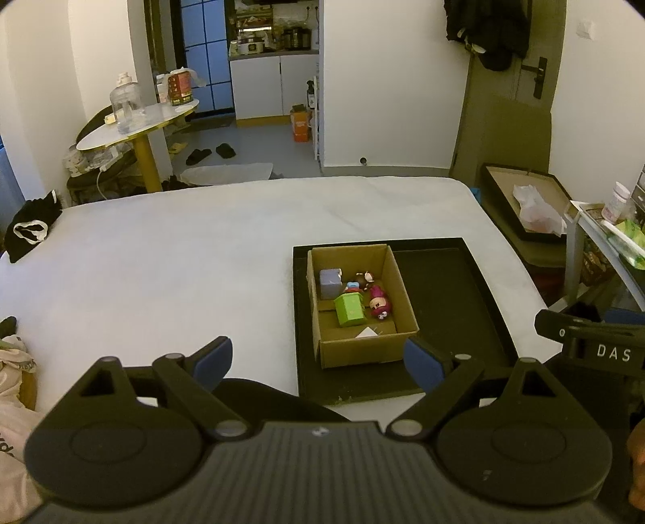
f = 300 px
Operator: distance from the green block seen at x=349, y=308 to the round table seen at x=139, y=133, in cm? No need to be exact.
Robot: approx 88 centimetres
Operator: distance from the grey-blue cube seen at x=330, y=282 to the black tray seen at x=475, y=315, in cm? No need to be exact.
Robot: approx 31 centimetres
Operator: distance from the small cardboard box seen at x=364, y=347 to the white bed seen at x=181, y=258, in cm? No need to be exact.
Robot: approx 50 centimetres
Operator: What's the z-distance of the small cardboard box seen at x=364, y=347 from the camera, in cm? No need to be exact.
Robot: It's about 43 centimetres away.
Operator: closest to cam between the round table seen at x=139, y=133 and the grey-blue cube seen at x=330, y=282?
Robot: The grey-blue cube is closer to the camera.
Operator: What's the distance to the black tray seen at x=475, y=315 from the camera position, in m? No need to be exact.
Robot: I'd estimate 0.56 metres.
